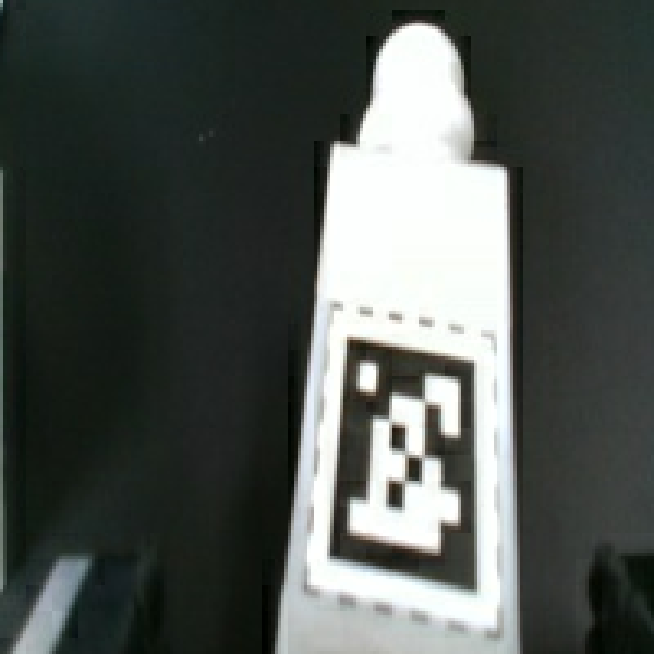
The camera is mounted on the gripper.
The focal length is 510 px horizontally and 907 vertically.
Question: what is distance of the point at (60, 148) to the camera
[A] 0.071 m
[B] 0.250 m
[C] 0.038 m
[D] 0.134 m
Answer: [D]

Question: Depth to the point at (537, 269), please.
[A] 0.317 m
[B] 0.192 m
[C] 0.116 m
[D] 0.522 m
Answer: [C]

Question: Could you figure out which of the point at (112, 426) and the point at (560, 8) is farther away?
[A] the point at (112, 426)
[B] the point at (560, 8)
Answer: [B]

